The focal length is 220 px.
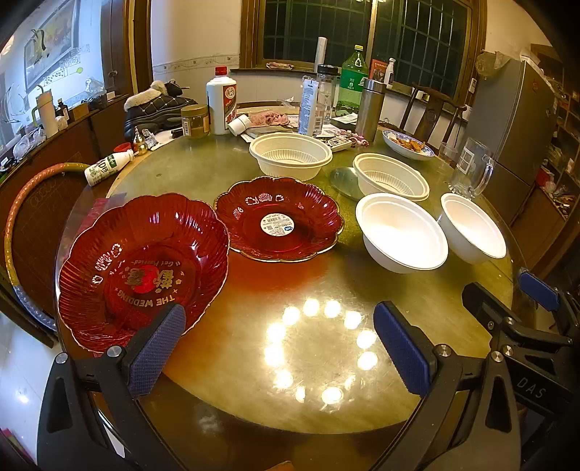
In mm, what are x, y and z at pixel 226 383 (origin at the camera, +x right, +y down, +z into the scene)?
(-52, 144, 184)

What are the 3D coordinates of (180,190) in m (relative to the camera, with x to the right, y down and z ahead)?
(-0.177, -0.086, 0.369)

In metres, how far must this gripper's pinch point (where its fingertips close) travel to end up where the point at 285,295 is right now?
0.133

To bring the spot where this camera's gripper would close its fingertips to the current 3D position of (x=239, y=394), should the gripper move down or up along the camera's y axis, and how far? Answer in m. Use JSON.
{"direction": "down", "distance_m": 0.118}

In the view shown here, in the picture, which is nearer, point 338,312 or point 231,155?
point 338,312

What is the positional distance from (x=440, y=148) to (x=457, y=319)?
26.32 inches

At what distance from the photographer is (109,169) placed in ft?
1.361

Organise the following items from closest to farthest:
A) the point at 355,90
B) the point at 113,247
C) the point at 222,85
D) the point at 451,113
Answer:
1. the point at 113,247
2. the point at 222,85
3. the point at 355,90
4. the point at 451,113

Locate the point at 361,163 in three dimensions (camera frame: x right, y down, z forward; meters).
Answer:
(0.151, -0.137, 0.377)

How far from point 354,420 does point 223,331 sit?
17.2 centimetres

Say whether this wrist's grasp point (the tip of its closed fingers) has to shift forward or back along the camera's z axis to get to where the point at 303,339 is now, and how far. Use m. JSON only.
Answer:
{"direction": "forward", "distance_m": 0.092}

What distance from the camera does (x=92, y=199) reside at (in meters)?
0.372

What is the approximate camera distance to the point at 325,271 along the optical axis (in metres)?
0.286

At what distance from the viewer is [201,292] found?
0.681 feet

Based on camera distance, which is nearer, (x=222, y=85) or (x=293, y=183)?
(x=293, y=183)

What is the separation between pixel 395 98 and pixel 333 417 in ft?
6.229

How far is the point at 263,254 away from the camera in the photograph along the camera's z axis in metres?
0.247

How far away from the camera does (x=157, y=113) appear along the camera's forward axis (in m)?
0.540

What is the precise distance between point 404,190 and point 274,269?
0.979ft

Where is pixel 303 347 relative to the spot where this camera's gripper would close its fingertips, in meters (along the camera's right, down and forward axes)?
(0.026, 0.081, 0.087)

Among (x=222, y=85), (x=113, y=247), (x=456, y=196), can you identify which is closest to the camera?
(x=113, y=247)

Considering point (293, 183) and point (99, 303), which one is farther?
point (293, 183)

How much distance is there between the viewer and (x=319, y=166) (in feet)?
1.098

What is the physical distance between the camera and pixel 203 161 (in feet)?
1.452

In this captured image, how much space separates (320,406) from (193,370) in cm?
13.3

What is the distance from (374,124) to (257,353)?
2.075ft

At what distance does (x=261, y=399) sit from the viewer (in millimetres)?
176
